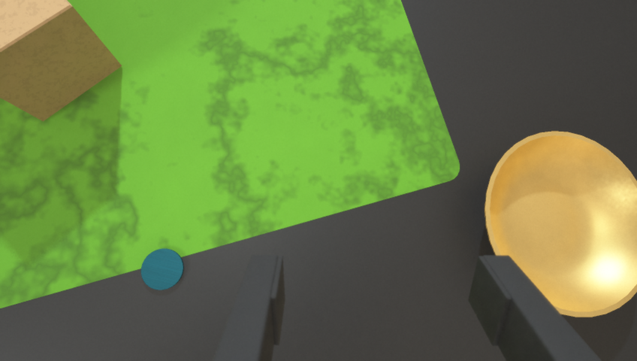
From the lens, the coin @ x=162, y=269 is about 20.2 centimetres away.
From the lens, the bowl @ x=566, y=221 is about 23.9 centimetres away.
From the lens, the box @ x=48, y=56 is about 17.9 centimetres away.
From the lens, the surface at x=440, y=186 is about 23.7 centimetres away.
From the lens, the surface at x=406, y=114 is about 24.4 centimetres away.
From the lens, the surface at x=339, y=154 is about 23.2 centimetres away.
